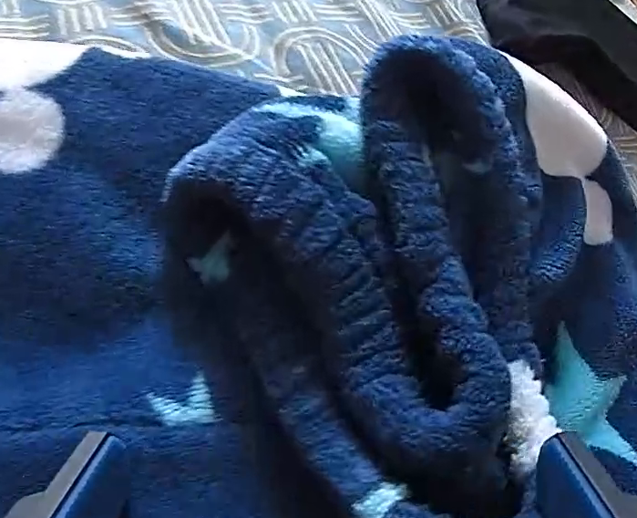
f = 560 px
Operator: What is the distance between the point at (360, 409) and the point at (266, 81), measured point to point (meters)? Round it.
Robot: 0.20 meters.
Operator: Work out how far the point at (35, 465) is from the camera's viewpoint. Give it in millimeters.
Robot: 106 millimeters.
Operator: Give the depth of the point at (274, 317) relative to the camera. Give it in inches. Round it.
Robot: 5 inches.
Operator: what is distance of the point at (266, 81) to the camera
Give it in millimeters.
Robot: 271 millimeters.
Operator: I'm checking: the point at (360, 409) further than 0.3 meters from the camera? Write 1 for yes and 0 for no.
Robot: 0
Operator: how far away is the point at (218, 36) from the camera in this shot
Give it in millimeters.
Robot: 275 millimeters.
